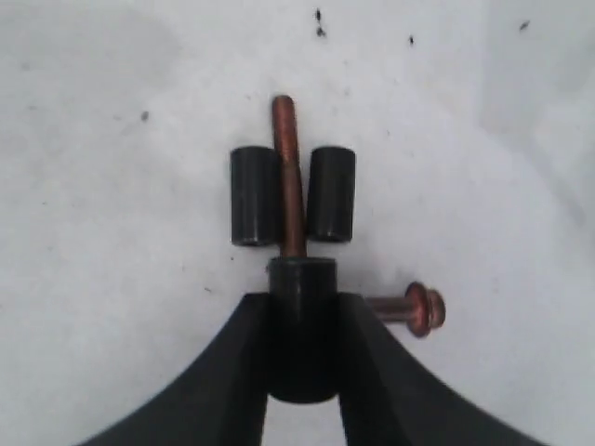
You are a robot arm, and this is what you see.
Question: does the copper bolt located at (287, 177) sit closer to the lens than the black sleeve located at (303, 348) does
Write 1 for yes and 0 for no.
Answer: 0

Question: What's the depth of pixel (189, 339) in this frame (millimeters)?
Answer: Estimated at 162 mm.

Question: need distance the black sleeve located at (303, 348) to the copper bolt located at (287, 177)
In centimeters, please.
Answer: Close to 7.5 cm.

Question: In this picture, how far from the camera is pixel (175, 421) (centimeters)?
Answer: Roughly 6.5 cm from the viewpoint.

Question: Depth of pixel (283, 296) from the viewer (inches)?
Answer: I'd say 4.1 in.

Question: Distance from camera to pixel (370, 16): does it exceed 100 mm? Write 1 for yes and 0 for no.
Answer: 1

